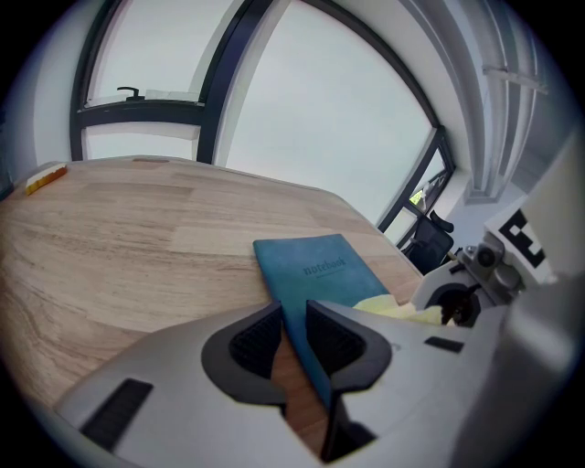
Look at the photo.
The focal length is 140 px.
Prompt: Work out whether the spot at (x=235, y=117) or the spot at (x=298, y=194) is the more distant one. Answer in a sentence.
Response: For the spot at (x=235, y=117) versus the spot at (x=298, y=194), the deeper object is the spot at (x=235, y=117).

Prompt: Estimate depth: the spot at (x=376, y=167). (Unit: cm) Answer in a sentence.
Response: From the viewpoint of this photo, the spot at (x=376, y=167) is 93.8 cm away.

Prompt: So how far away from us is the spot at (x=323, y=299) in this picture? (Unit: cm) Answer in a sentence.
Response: The depth of the spot at (x=323, y=299) is 13.2 cm.

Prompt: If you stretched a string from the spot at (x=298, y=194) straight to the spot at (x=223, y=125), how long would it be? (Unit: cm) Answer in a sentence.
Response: Between the spot at (x=298, y=194) and the spot at (x=223, y=125), the distance is 58.6 cm.

